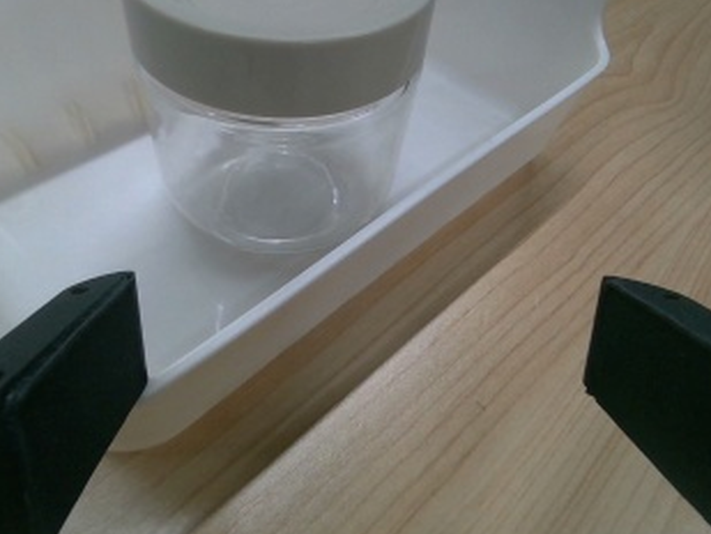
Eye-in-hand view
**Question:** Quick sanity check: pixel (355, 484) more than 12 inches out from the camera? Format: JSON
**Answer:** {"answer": false}

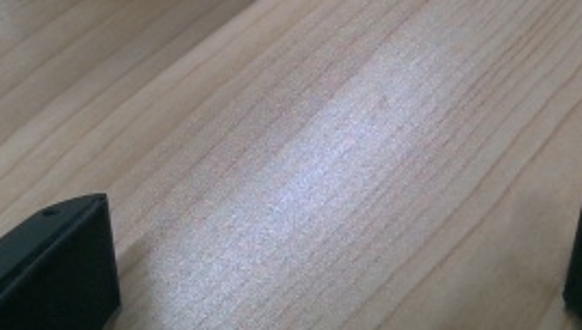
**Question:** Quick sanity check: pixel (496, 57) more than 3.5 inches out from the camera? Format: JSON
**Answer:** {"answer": true}

